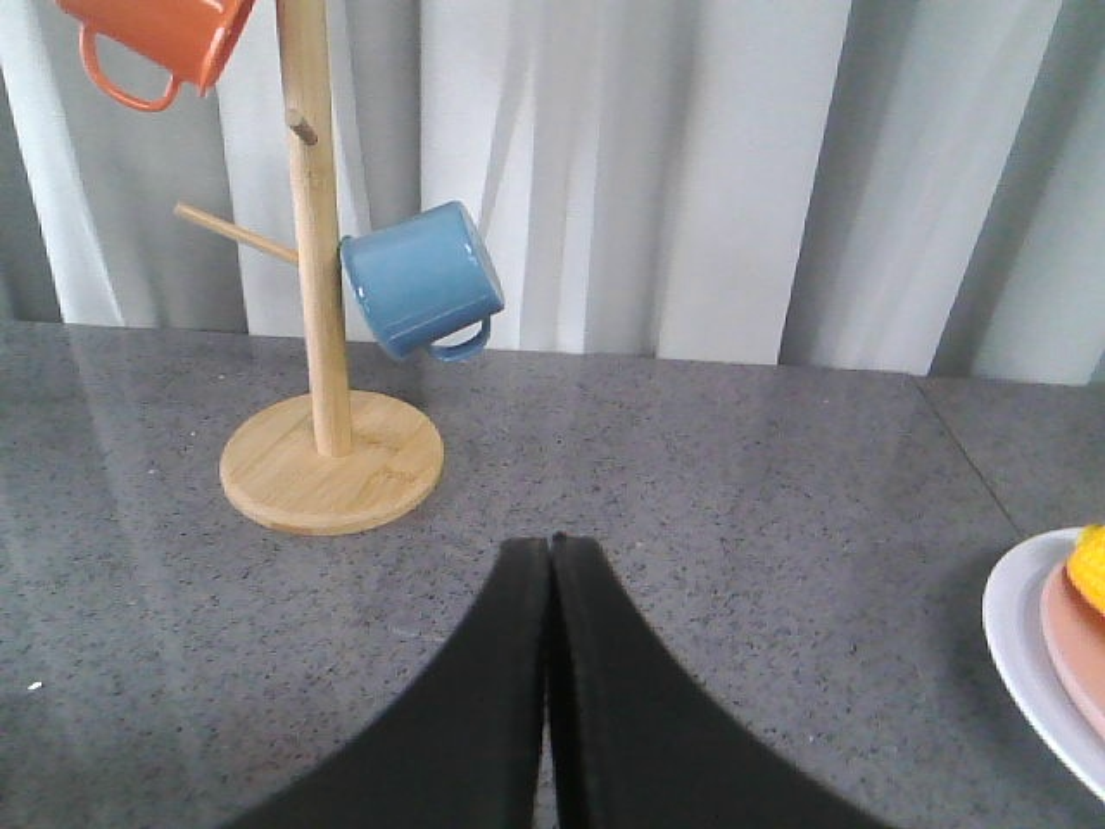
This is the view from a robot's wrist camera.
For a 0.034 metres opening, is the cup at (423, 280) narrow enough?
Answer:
no
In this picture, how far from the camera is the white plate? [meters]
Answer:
0.43 metres
